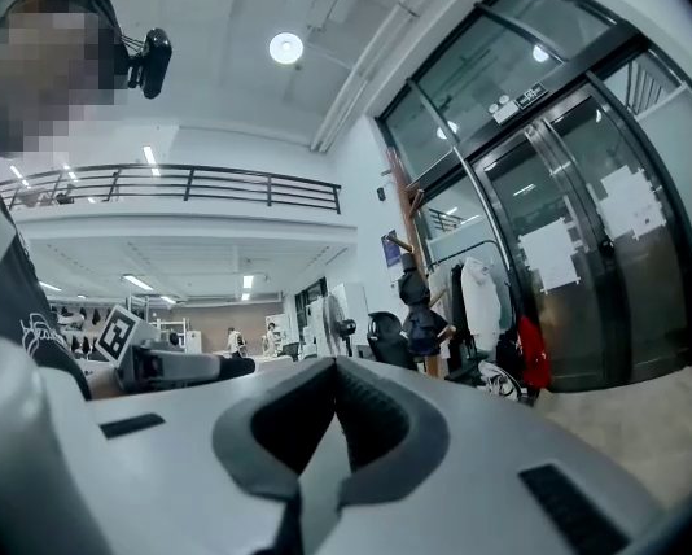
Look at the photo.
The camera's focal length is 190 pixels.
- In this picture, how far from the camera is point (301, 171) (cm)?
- 318.6 cm
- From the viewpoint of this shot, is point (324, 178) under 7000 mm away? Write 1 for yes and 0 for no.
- 1
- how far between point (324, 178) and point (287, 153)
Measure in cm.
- 86.4 cm
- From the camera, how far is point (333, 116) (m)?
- 2.815 m
